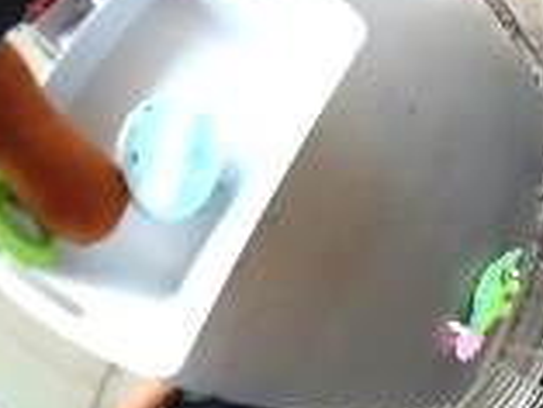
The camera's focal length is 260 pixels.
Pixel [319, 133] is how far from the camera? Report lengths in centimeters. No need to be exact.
~34 centimeters.
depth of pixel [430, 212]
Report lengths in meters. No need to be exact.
~0.39 meters.
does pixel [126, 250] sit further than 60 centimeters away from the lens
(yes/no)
No.
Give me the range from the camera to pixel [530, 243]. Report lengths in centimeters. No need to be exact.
~46 centimeters.
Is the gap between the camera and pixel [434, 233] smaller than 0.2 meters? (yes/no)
No.
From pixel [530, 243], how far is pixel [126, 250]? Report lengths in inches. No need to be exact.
~32 inches.
